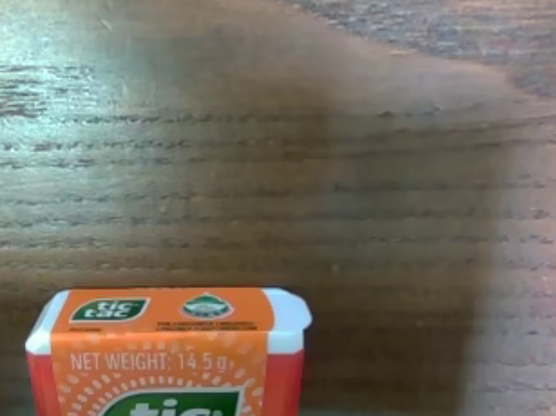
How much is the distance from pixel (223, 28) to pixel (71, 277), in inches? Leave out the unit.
1.7
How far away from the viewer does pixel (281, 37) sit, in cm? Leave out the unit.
8.3
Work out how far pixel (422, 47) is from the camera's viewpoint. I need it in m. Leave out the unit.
0.087
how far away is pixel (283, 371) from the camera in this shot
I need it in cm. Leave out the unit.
8.1
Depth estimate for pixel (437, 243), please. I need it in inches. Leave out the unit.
3.7
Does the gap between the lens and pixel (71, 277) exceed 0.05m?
yep
